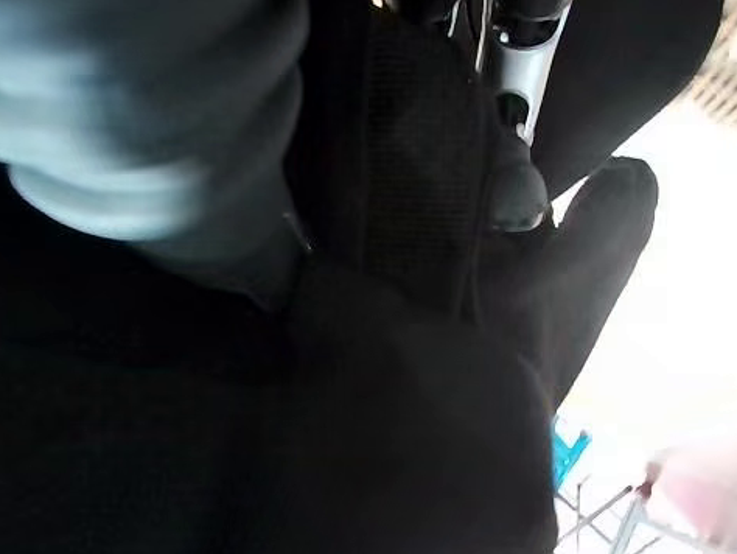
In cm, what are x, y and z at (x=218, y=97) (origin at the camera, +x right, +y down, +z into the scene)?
(-1.5, -1.8, 4.9)

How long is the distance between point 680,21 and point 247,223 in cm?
16.1

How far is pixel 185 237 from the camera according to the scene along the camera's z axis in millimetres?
61

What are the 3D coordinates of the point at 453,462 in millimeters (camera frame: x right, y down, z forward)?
(12, 27, 74)

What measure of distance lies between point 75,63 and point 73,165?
0.012 meters

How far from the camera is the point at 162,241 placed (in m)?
0.061

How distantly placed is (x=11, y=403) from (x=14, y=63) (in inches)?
1.49

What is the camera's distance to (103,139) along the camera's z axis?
0.048 m

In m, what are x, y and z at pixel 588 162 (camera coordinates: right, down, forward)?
(0.075, -0.039, 0.173)

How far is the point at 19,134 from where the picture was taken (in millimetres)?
47

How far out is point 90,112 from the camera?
0.149ft

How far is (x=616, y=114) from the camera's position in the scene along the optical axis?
165 millimetres

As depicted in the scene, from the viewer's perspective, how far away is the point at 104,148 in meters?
0.049

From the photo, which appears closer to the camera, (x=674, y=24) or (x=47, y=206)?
(x=47, y=206)

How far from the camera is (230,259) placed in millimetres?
66

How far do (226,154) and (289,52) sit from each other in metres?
0.013

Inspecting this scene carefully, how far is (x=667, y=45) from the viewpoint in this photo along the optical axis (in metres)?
0.158

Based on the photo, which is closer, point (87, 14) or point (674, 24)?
point (87, 14)
